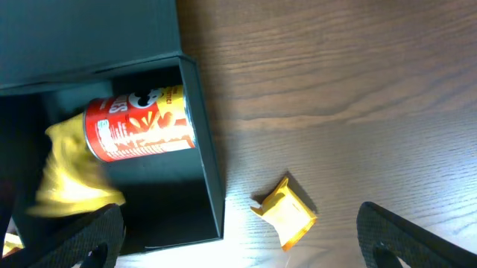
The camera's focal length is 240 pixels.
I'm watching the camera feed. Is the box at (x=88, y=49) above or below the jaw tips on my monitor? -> In the image, the box at (x=88, y=49) is above the jaw tips.
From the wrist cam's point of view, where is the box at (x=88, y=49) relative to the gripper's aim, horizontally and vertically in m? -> 0.129 m to the left and 0.051 m up to line up with the box.
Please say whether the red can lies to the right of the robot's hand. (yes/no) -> No
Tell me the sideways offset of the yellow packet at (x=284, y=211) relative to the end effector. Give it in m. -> It's 0.057 m to the right.
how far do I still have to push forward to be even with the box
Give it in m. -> 0.146 m along the approach axis.
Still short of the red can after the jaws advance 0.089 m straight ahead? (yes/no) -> Yes
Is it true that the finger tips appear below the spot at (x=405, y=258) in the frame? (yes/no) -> No.
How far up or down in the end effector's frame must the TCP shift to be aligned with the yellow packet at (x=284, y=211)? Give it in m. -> In the tool frame, the vertical correction needed to align with the yellow packet at (x=284, y=211) is 0.139 m down.
